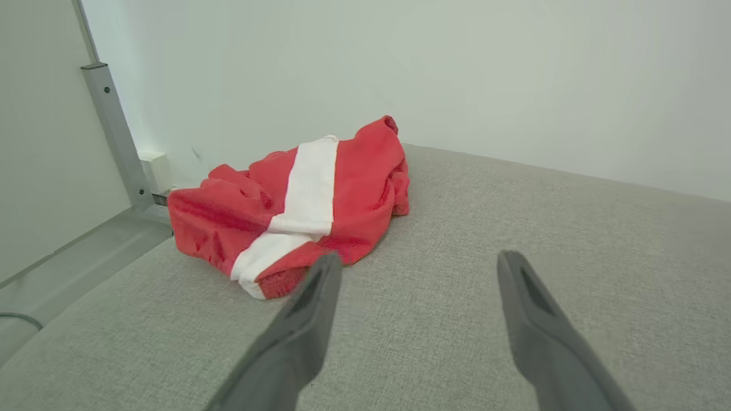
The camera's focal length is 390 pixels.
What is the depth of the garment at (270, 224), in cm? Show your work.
Real size ≈ 18.7 cm
Edge pixels: (181, 252), (409, 183)
Size in the image = √((409 - 181)² + (252 - 183)²) = 238 px
Distance from the camera = focal length × real size / size in the image = 390 × 18.7 / 238 = 30.6 cm
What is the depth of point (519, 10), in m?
0.543
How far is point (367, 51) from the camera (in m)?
0.636
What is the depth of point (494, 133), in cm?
63.5
